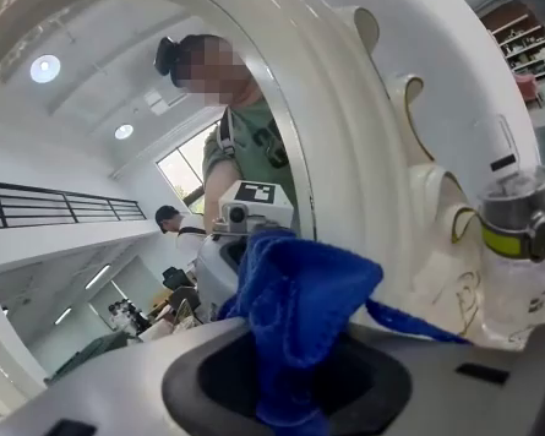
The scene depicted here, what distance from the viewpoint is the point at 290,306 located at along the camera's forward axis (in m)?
0.08

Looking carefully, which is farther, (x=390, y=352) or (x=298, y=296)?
(x=298, y=296)

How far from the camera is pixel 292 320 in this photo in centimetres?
7.6

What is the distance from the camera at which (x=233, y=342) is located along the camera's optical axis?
0.07m

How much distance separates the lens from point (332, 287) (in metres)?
0.08

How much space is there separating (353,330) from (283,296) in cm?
3.6

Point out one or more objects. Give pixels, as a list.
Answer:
- bottle (519, 243)

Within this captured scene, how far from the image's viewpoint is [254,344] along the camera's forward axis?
7.7cm

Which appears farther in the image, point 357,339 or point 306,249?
point 306,249

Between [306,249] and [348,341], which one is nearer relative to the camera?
[348,341]

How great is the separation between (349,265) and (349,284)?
0.034 ft

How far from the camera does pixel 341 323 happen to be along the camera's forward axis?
6.9 cm

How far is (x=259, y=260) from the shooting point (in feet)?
0.31

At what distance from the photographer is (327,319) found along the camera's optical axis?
7.1 cm

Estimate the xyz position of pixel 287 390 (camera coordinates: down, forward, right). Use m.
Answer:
(0.086, 0.072, 0.007)

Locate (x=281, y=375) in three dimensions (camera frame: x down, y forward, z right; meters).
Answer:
(0.075, 0.072, 0.003)

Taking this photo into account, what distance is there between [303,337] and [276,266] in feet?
0.12

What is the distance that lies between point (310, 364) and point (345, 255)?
0.176ft
